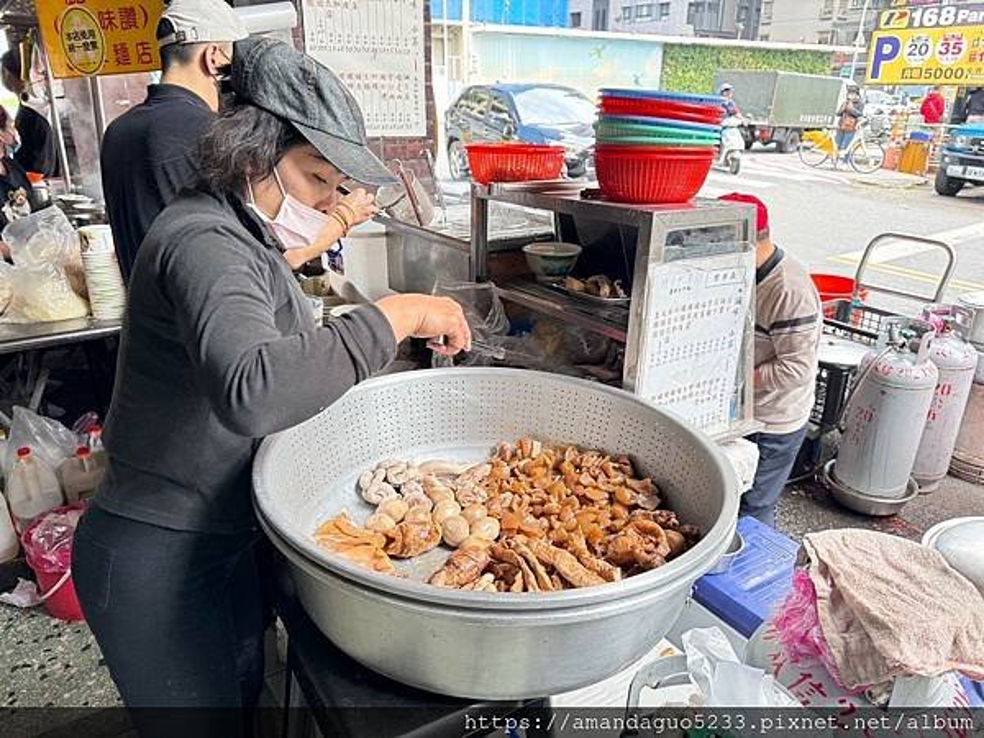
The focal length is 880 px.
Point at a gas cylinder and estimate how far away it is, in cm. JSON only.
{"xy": [945, 405], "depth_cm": 382.0}
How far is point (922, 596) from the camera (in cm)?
143.5
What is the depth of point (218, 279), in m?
1.31
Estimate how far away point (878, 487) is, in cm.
372.7
